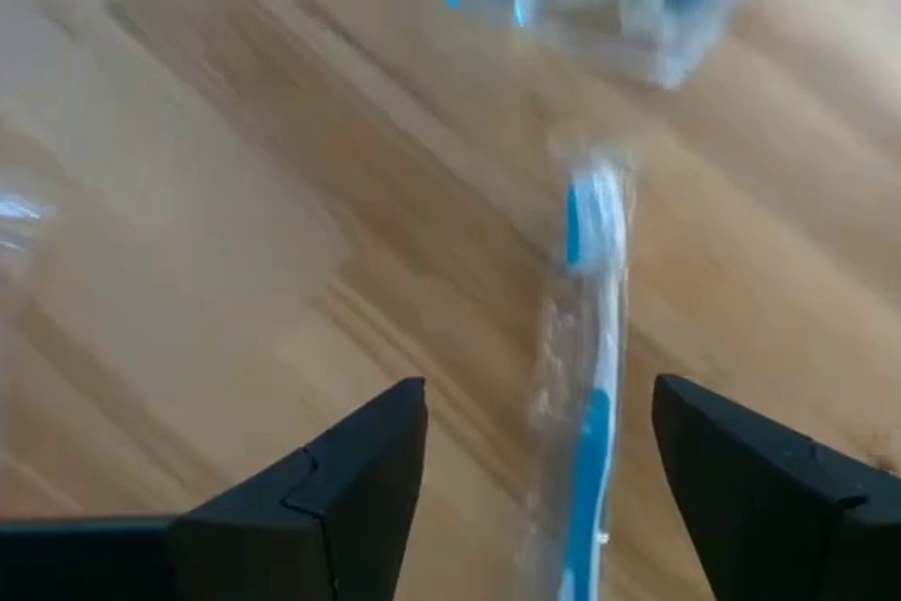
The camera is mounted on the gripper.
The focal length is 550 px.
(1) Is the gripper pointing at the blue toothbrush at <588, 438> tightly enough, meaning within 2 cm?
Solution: No.
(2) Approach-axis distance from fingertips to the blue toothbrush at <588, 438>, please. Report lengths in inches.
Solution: 1.5 in.
